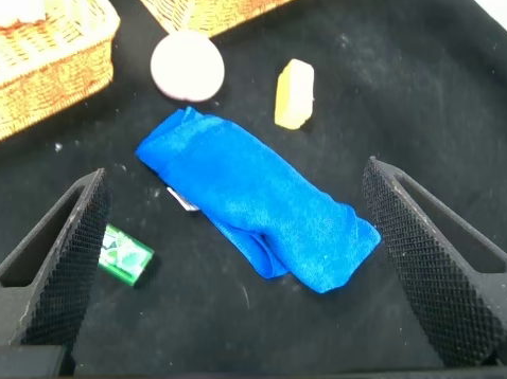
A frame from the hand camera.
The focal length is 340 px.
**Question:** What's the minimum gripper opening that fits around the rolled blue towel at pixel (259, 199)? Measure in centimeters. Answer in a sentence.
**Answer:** Measured across, the rolled blue towel at pixel (259, 199) comes to 8.2 centimeters.

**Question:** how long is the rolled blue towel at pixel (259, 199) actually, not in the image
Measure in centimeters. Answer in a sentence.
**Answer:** A ruler laid along the rolled blue towel at pixel (259, 199) would read about 19.9 centimeters.

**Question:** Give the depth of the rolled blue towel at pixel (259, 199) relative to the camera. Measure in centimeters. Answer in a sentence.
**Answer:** The rolled blue towel at pixel (259, 199) appears at a camera distance of 26.6 centimeters.

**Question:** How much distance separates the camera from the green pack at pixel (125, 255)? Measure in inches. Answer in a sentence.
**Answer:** Seen from the camera, the green pack at pixel (125, 255) lies at a depth of 10.0 inches.

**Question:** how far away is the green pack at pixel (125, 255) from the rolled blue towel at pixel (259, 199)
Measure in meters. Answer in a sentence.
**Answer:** The segment joining the rolled blue towel at pixel (259, 199) and the green pack at pixel (125, 255) has a length of 0.110 meters.

